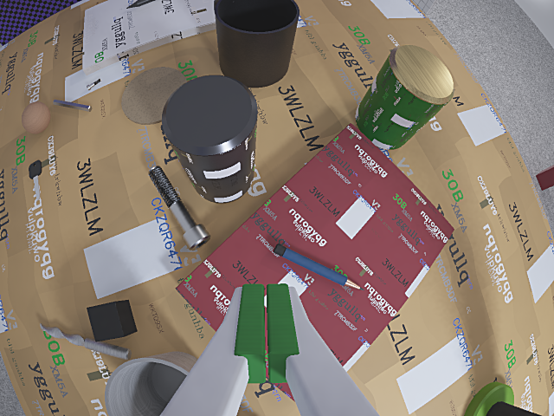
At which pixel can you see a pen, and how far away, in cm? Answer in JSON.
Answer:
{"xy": [314, 266], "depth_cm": 24.9}

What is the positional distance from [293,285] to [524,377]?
403 mm

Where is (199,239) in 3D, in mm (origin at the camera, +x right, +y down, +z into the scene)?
(-70, 29, 252)

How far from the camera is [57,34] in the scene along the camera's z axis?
0.33 meters

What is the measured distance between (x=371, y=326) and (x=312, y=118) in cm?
23.5

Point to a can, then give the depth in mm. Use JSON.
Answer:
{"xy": [214, 135], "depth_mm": 173}

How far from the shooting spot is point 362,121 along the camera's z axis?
0.31 meters

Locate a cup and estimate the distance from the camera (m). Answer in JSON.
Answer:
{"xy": [146, 384], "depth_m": 0.220}

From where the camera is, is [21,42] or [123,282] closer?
[123,282]

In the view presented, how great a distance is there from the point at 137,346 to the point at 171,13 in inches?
17.14

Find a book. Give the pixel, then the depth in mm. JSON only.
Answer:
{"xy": [338, 232], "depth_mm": 268}

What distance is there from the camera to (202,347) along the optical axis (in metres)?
0.25

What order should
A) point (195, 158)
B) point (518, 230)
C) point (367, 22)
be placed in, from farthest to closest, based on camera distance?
point (367, 22) → point (518, 230) → point (195, 158)

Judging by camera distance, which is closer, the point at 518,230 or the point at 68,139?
the point at 68,139

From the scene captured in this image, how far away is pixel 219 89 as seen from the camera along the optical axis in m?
0.18

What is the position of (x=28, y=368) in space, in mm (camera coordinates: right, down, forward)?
(-298, 193, 214)

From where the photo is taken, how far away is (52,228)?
0.855 feet

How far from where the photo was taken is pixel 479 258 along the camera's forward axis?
0.30m

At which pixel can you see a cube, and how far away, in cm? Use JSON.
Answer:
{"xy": [112, 320], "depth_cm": 21.7}

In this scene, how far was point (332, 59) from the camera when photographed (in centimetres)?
35.2

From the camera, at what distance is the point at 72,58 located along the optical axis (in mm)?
320

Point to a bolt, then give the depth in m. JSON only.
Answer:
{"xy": [179, 211], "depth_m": 0.262}

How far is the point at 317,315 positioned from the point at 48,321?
29.6cm
